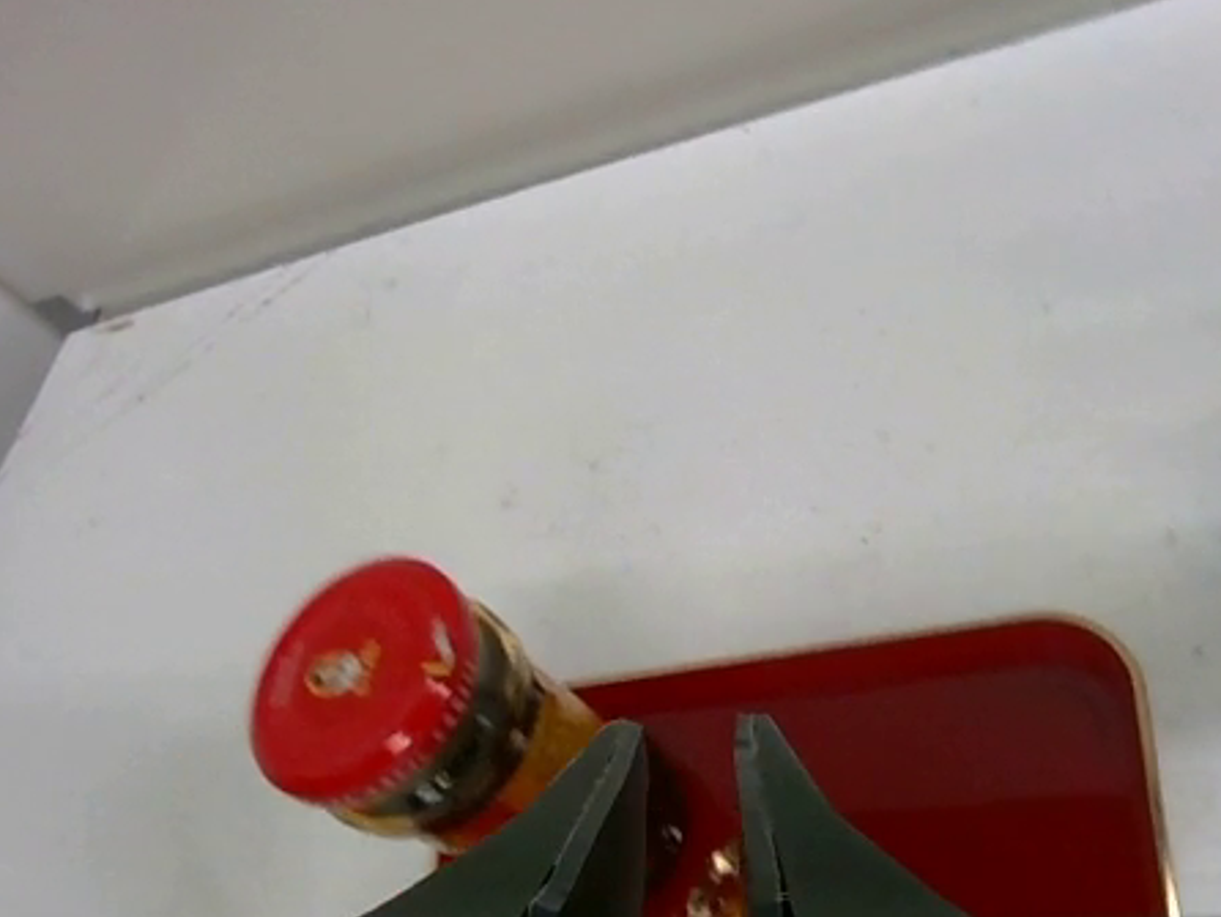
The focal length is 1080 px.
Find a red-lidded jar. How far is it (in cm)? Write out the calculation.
Position in the image: (406, 715)
Edges: (320, 805), (497, 622)
Size in the image = √((497 - 320)² + (805 - 622)²) = 255 px
Physical size ≈ 6.0 cm
Depth = focal length · physical size / size in the image = 1080 · 6.0 / 255 = 25.4 cm
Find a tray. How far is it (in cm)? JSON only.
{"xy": [984, 751], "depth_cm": 33.4}
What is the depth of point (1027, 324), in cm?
40.7
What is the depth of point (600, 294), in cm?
51.8
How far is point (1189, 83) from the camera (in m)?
0.431
